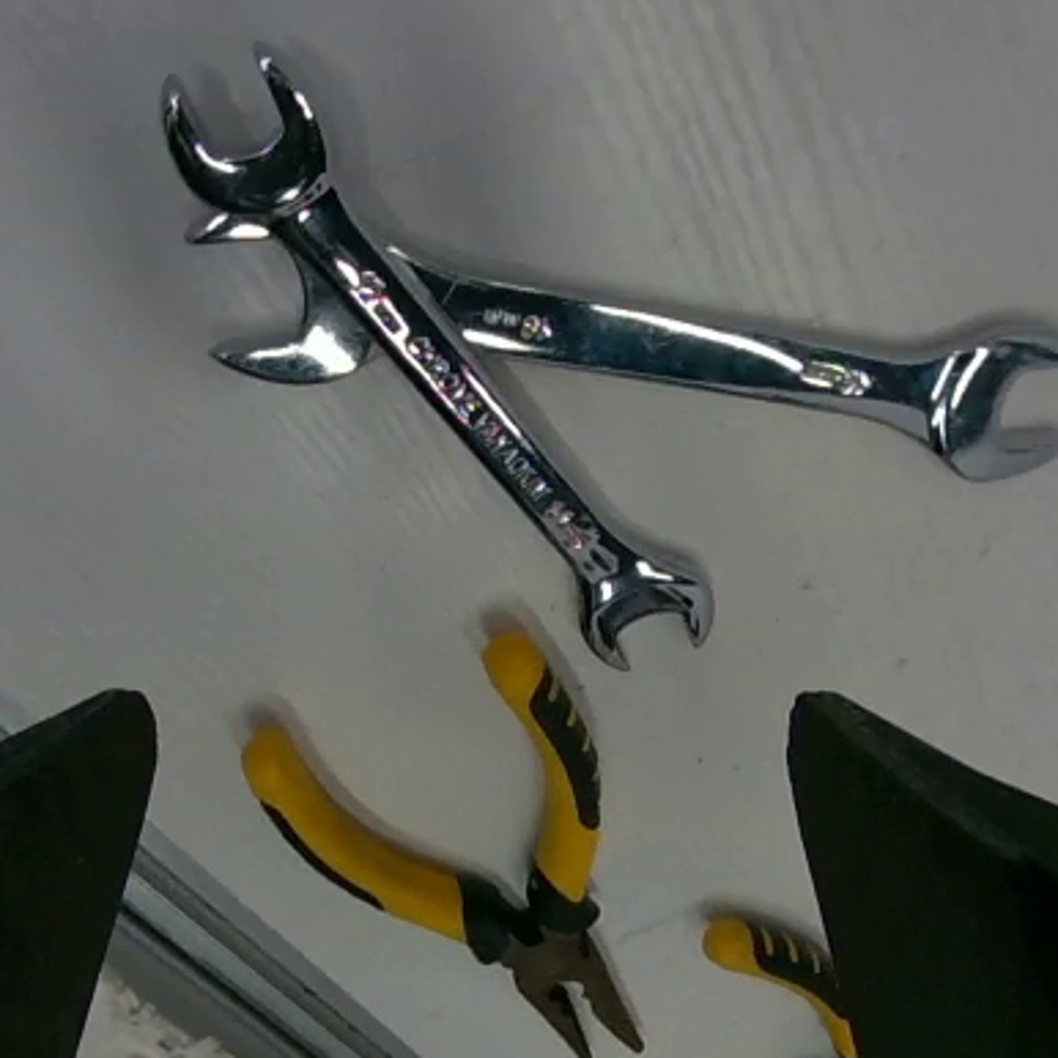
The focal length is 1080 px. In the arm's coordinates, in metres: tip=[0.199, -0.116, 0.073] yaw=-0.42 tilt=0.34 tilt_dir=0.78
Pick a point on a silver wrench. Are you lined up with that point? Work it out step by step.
Silver wrench: at (272, 193)
Spot straight below the gripper: (432, 478)
Error right in the picture ≈ -0.024 m
Error up in the picture ≈ 0.056 m
Picture right, in the arm's axes = (cos(yaw), sin(yaw)) = (cos(-0.42), sin(-0.42)) = (0.913, -0.408)
Picture up, in the arm's axes = (-sin(yaw), cos(yaw)) = (0.408, 0.913)
Move = error right × picture right + error up × picture up = -0.024 × (0.913, -0.408) + 0.056 × (0.408, 0.913) = (0.001, 0.061) m
Target = tip + move = (0.199, -0.116) + (0.001, 0.061) = (0.200, -0.055) m
Distance to move = √(0.001² + 0.061²) = 0.061 m
Lined up (within 0.02 m)? 0.061 ≥ 0.02, so no
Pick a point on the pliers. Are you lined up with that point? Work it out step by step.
Pliers: at (541, 941)
Spot straight below the gripper: (432, 478)
Error right in the picture ≈ 0.022 m
Error up in the picture ≈ -0.135 m
Picture right, in the arm's axes = (cos(yaw), sin(yaw)) = (cos(-0.42), sin(-0.42)) = (0.913, -0.408)
Picture up, in the arm's axes = (-sin(yaw), cos(yaw)) = (0.408, 0.913)
Move = error right × picture right + error up × picture up = 0.022 × (0.913, -0.408) + (-0.135) × (0.408, 0.913) = (-0.035, -0.132) m
Target = tip + move = (0.199, -0.116) + (-0.035, -0.132) = (0.164, -0.248) m
Distance to move = √((-0.035)² + (-0.132)²) = 0.137 m
Lined up (within 0.02 m)? 0.137 ≥ 0.02, so no
